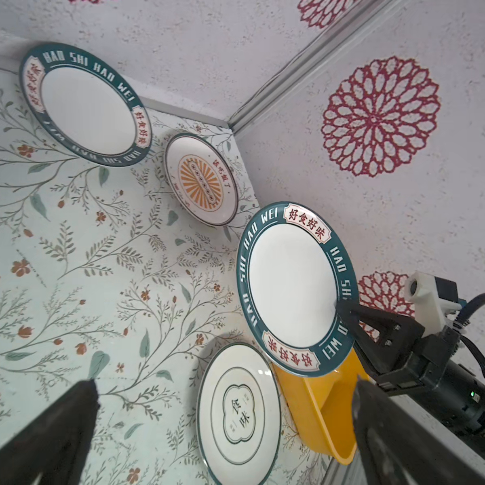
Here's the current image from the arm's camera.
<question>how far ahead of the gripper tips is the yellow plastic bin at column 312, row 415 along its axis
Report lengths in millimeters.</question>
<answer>215 mm</answer>
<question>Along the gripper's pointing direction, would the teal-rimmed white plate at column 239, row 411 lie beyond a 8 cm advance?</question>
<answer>yes</answer>
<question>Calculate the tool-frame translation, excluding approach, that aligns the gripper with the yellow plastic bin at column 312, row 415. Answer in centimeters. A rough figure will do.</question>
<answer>15 cm to the right / 35 cm down</answer>
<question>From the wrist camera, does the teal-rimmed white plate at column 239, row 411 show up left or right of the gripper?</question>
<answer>right</answer>
